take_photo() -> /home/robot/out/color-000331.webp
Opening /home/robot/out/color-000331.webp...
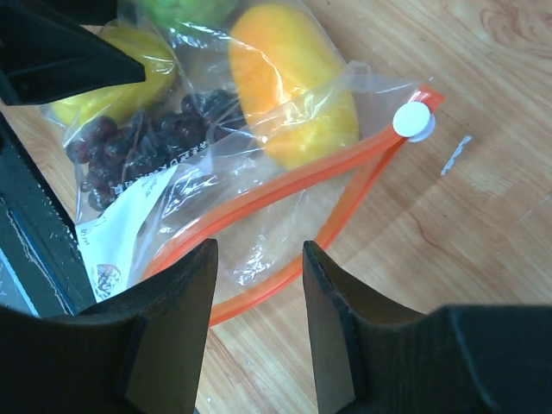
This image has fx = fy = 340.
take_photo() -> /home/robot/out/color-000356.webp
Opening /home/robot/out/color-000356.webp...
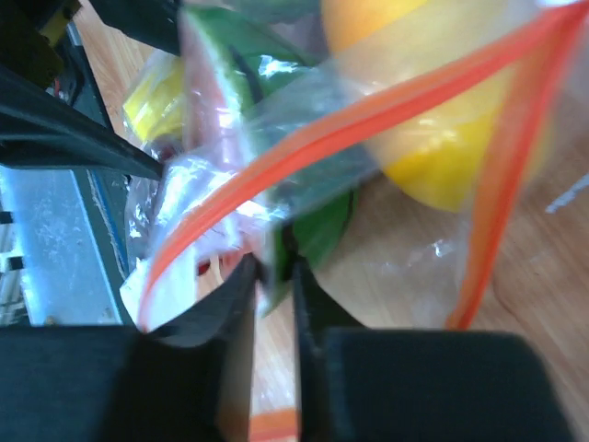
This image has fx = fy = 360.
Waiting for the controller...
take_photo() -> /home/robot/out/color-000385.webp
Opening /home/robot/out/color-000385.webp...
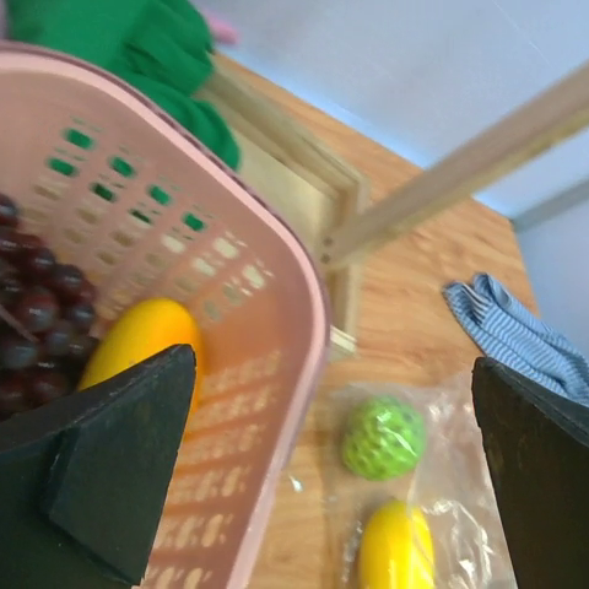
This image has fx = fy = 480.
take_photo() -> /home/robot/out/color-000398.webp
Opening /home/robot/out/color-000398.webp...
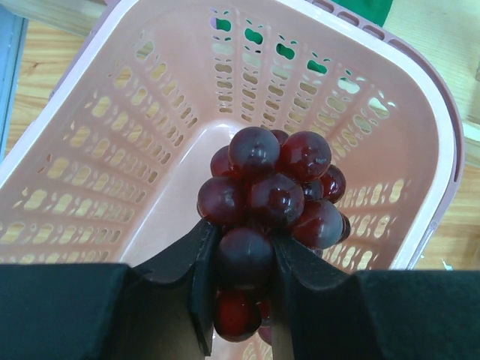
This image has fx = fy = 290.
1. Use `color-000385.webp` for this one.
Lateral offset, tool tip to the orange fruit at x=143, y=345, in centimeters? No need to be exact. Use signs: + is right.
-10
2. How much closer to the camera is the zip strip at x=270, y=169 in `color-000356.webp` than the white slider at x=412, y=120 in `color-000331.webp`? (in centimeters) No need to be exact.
4
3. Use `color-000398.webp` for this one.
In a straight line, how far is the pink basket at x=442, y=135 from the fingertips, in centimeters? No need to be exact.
10
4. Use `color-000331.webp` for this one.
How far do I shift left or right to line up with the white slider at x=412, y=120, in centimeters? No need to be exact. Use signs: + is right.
+7
